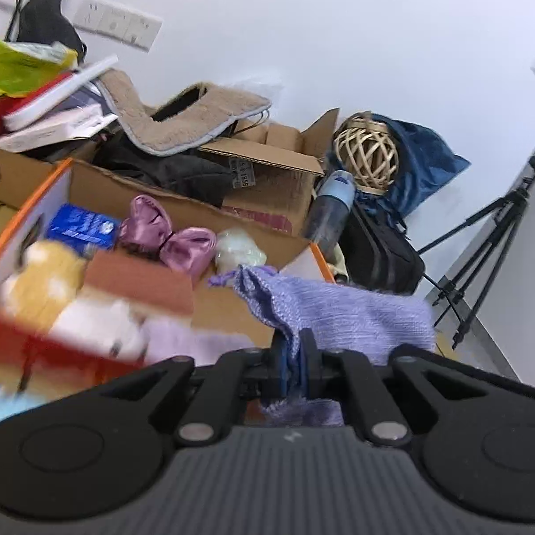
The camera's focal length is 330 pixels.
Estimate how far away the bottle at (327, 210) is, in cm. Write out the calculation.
True size ≈ 6.8 cm
Edge pixels: (312, 204), (346, 219)
Size in the image = √((346 - 312)² + (219 - 204)²) = 37 px
Distance = focal length × true size / size in the image = 330 × 6.8 / 37 = 60.6 cm
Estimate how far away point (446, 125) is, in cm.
95.2
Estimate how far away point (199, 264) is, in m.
0.34
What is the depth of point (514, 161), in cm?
107.4
